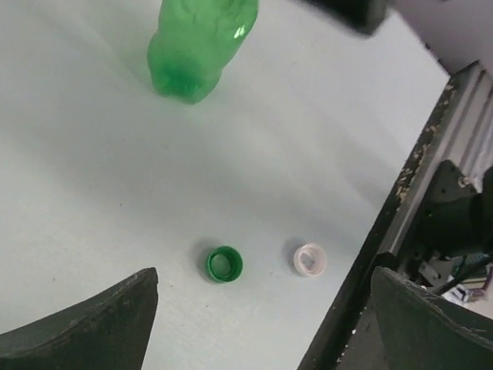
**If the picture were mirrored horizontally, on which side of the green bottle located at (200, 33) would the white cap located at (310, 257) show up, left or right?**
left

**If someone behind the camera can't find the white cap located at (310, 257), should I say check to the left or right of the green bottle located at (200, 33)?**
right

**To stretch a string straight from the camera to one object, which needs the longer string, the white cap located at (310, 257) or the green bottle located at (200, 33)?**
the white cap

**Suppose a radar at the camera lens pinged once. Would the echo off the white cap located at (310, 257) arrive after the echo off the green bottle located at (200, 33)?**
yes

